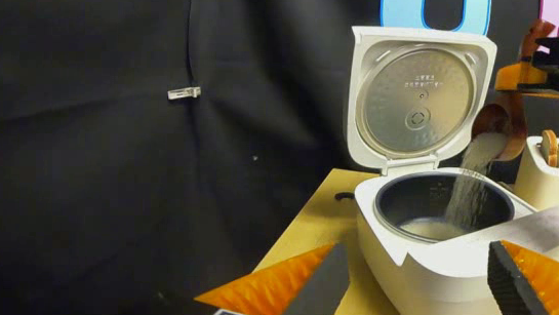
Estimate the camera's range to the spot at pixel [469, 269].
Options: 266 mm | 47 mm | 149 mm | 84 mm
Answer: 266 mm
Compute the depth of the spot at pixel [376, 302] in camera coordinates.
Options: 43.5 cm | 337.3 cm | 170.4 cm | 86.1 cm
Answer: 43.5 cm
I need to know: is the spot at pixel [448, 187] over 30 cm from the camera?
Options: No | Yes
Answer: Yes
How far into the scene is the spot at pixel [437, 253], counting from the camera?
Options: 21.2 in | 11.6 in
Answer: 11.6 in
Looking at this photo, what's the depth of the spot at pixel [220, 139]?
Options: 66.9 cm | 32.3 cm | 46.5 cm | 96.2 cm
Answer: 96.2 cm
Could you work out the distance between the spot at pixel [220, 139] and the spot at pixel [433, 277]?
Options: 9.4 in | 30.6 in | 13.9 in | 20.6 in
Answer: 30.6 in
